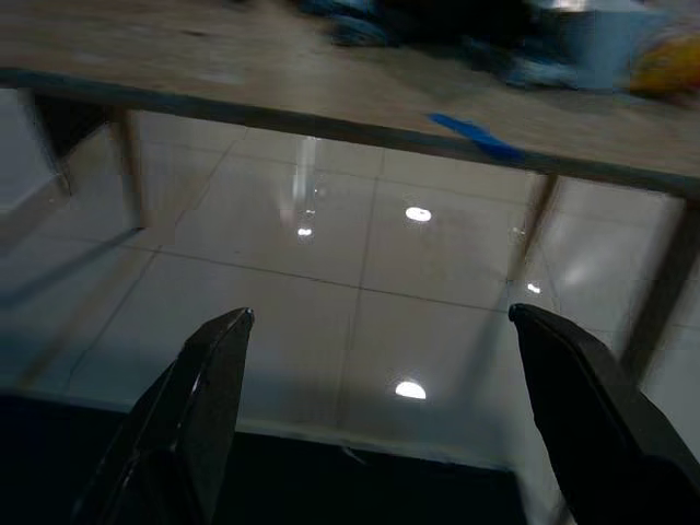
hey which is further back, the surface at (621, 394) or the surface at (200, 80)
(A) the surface at (200, 80) (B) the surface at (621, 394)
(A) the surface at (200, 80)
hey which is further back, the surface at (543, 222) or the surface at (515, 280)
(A) the surface at (543, 222) (B) the surface at (515, 280)
(B) the surface at (515, 280)
hey which is further back, the surface at (480, 142) or the surface at (533, 61)
(A) the surface at (533, 61) (B) the surface at (480, 142)
(A) the surface at (533, 61)
